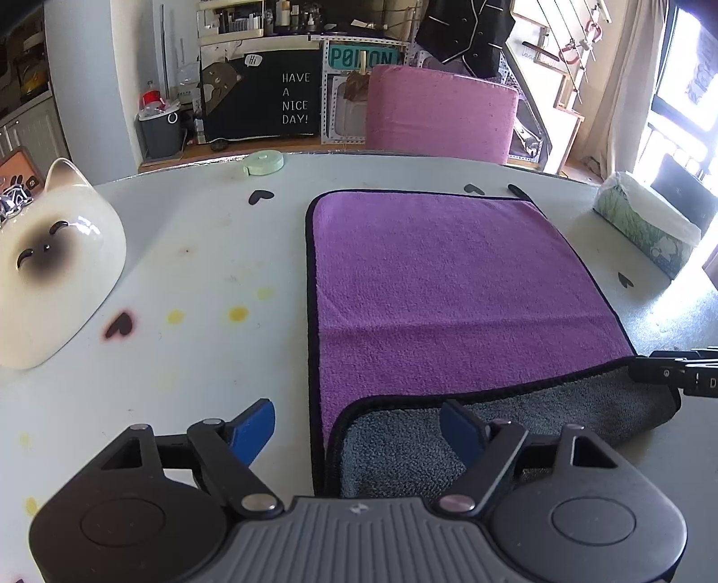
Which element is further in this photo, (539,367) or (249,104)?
(249,104)

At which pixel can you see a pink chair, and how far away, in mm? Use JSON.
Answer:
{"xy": [440, 112], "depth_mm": 1262}

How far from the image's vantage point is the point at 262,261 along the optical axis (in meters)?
0.269

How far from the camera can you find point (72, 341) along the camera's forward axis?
0.659 feet

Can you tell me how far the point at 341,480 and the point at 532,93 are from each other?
2.102 meters

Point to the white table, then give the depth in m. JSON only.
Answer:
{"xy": [202, 269], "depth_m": 0.259}

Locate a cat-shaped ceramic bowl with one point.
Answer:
(50,265)

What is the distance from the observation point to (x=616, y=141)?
1.693 metres

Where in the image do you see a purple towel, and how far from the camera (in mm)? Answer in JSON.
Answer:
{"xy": [449, 296], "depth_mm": 256}

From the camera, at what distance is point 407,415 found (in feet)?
0.588

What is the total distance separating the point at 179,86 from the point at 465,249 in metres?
2.178

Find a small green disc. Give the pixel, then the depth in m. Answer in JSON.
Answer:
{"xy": [264, 163], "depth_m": 0.359}

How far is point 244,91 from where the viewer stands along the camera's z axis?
130.0cm

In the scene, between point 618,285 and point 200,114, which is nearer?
point 618,285

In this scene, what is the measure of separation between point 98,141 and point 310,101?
118.2 centimetres

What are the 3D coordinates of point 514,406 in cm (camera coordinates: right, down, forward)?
(10.0, 5.1, 19.4)

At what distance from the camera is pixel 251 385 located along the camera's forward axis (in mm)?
201

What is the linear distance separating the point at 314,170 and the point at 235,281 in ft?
0.666

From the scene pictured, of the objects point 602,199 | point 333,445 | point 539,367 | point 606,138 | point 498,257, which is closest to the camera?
point 333,445

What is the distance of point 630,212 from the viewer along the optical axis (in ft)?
1.121

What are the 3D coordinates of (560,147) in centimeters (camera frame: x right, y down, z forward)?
(132.3, -117.1, 165.7)

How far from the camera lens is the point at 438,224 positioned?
315 millimetres
